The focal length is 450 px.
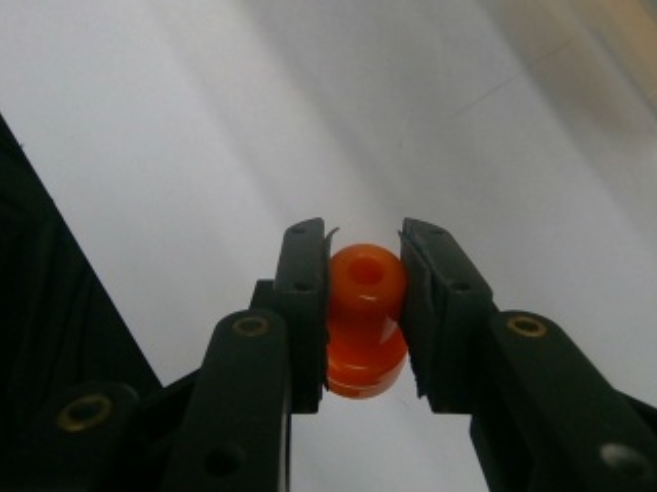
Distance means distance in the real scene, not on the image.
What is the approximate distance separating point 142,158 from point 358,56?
0.134 meters

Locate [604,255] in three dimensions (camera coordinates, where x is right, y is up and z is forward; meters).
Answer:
(0.146, -0.005, 0.235)

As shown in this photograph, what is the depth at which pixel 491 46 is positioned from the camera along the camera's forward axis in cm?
24.3

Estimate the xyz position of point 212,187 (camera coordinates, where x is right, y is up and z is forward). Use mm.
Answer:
(-65, 33, 250)

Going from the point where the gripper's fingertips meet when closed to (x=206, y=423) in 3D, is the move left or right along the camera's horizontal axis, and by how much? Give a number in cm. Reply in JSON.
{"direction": "left", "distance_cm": 2.3}

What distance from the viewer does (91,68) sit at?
256 millimetres

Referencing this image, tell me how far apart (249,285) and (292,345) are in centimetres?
17.3

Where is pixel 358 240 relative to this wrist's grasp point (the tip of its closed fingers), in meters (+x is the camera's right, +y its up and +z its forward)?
(0.008, 0.009, 0.132)

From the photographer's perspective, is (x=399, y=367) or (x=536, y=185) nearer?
(x=399, y=367)

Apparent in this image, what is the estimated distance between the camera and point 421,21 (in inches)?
9.67

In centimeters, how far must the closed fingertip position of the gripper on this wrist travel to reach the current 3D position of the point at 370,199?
13.7

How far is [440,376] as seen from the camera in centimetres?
8.0

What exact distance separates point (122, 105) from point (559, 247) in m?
0.255

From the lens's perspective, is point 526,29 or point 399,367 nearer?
point 399,367

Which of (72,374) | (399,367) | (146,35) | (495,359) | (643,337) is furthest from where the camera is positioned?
(72,374)

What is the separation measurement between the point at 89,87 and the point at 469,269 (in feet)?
0.844

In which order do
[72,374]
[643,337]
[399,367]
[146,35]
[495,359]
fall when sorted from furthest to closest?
[72,374]
[146,35]
[643,337]
[399,367]
[495,359]

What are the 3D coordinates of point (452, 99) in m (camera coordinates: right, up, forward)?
(0.068, 0.080, 0.243)

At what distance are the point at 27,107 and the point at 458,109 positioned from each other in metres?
0.247

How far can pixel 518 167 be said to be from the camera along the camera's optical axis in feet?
0.787

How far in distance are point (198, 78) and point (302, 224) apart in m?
0.181

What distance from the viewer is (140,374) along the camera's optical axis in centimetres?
32.6

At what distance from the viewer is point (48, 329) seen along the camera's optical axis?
1.058 ft

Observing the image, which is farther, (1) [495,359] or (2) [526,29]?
(2) [526,29]

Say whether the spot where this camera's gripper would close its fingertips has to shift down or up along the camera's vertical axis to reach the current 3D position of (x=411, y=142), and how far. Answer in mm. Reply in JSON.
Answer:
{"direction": "up", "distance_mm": 63}

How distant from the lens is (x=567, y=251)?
0.237m

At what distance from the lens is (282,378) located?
61 mm
